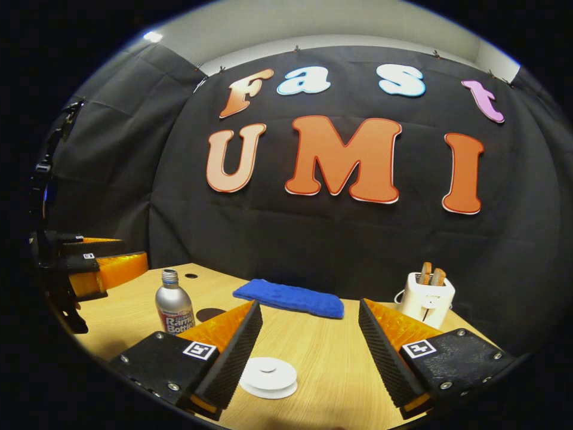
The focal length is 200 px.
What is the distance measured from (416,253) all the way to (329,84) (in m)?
0.769

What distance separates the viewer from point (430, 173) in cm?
43.7

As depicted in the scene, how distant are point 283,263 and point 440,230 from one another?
1.782ft

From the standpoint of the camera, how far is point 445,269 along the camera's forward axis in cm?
43.1

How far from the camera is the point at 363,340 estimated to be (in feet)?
1.102

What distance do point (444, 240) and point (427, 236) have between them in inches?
2.73

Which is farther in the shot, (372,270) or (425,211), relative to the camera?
(372,270)

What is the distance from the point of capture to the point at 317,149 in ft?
1.915

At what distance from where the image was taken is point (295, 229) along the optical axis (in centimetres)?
63.3

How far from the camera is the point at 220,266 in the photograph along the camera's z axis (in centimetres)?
77.2

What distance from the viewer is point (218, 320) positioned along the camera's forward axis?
0.109 m

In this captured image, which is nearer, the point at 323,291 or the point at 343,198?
the point at 343,198

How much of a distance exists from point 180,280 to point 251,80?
3.529 ft

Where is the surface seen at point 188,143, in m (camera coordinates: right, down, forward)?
(-0.519, -0.419, 0.838)

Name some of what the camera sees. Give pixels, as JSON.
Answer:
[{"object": "teacup lid", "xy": [270, 375]}]

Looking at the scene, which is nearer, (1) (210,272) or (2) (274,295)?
(2) (274,295)

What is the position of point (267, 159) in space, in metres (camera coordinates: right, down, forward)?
(-0.072, -0.230, 0.665)

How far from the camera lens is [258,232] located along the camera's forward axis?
2.267 ft
